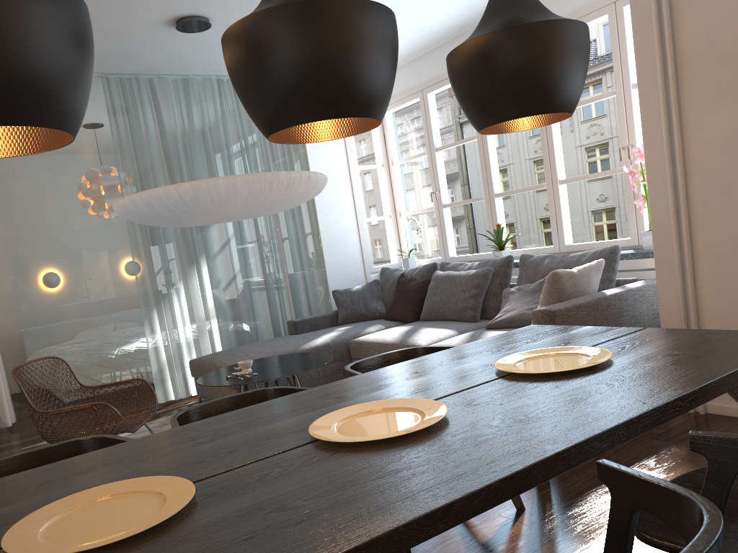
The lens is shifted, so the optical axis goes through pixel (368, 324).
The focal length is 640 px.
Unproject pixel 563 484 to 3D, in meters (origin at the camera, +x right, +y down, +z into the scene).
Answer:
(0.83, 0.68, 2.71)

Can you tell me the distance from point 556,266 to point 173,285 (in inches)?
124

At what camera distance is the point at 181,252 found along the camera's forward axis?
5464mm

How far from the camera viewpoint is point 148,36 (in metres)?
4.46

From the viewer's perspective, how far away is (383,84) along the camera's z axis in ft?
4.67

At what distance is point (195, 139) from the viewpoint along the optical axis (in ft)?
18.1

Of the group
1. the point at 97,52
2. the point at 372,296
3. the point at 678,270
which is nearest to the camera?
the point at 678,270

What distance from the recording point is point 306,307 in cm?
615

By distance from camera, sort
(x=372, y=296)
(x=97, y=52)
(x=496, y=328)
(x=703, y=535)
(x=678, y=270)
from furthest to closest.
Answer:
(x=372, y=296), (x=97, y=52), (x=496, y=328), (x=678, y=270), (x=703, y=535)

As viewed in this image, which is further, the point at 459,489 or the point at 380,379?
the point at 380,379

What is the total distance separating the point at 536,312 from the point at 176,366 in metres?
3.30

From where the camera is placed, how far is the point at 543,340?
2369 mm

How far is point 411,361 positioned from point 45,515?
137 cm

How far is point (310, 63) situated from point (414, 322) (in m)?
3.95

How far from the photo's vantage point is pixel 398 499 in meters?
1.13

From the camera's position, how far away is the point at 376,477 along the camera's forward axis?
4.12ft

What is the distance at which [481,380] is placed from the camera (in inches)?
75.1

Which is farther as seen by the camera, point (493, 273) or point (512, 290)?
point (493, 273)

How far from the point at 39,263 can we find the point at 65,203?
0.51m

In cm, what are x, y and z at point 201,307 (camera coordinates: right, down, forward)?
(-146, -14, 557)

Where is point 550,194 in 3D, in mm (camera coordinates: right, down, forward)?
(1433, -1027, 5019)

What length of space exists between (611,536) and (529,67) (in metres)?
1.20

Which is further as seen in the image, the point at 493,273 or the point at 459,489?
the point at 493,273
